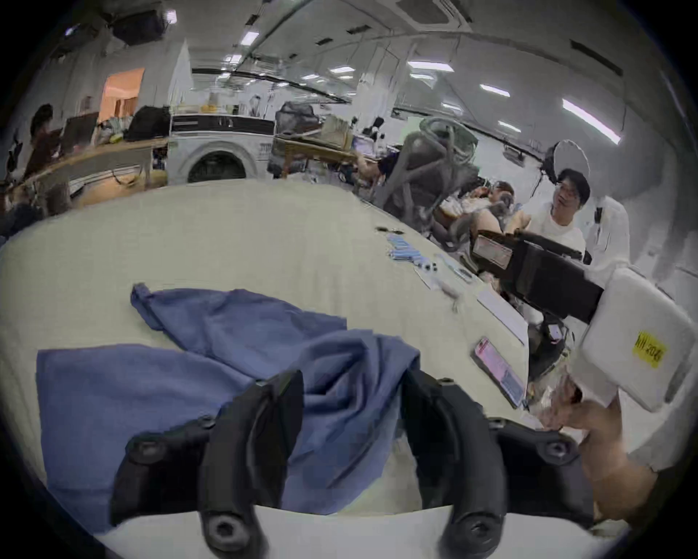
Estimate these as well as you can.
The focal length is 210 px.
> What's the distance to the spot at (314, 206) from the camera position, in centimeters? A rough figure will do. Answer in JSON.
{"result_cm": 67}
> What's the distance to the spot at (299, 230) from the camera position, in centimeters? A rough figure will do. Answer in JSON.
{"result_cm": 50}
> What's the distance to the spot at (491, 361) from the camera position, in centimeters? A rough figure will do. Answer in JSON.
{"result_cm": 33}
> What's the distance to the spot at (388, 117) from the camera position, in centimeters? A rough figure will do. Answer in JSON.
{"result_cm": 512}
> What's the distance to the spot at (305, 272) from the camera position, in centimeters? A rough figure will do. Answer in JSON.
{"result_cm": 37}
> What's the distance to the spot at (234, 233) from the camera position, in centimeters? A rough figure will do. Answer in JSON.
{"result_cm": 40}
